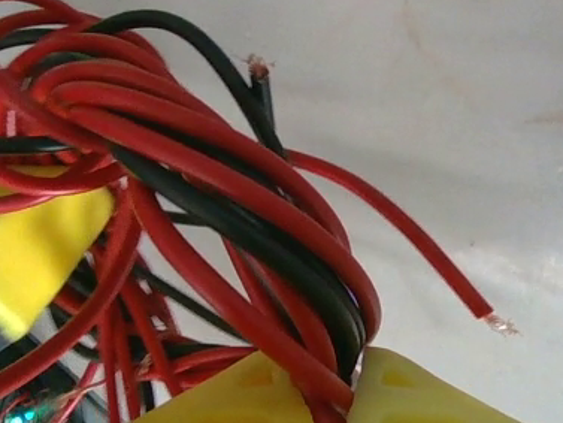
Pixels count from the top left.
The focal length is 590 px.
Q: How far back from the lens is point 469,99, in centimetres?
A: 14.0 cm
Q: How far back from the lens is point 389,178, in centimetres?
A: 16.5 cm
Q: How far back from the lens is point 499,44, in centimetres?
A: 13.0 cm
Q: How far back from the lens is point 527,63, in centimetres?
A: 12.7 cm
